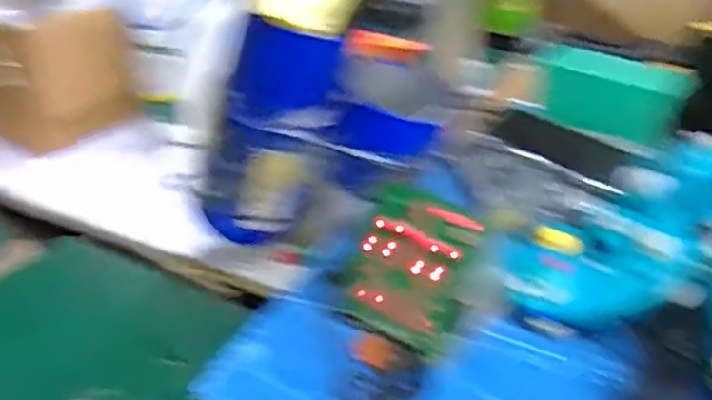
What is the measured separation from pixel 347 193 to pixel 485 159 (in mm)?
182

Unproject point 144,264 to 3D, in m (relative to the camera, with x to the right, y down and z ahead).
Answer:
(-0.200, 0.061, 0.623)

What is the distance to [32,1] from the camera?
88.3 centimetres

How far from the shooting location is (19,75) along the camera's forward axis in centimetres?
78.6

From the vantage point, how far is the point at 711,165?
553mm

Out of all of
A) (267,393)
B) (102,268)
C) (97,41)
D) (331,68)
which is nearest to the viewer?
(267,393)

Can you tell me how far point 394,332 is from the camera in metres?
0.458

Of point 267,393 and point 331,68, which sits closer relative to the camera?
point 267,393

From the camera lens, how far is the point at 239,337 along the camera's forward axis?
49.0 cm

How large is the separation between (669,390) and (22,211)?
0.634 meters

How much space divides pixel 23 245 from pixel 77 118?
20.9 cm

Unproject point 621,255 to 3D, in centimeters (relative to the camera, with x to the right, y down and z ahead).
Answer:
(19.4, 4.1, 48.3)

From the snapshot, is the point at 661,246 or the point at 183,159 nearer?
the point at 661,246

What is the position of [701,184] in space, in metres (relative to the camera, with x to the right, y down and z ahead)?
(0.282, -0.013, 0.538)

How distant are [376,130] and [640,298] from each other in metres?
0.226

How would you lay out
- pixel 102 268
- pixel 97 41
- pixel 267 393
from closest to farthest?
pixel 267 393 → pixel 102 268 → pixel 97 41

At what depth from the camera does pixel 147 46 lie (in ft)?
2.501

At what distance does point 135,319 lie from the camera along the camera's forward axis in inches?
22.23

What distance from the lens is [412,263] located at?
0.452 meters

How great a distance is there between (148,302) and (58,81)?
0.344m

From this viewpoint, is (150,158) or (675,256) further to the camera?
(150,158)

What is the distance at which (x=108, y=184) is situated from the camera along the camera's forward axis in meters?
0.811

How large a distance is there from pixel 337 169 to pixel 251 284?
0.503ft
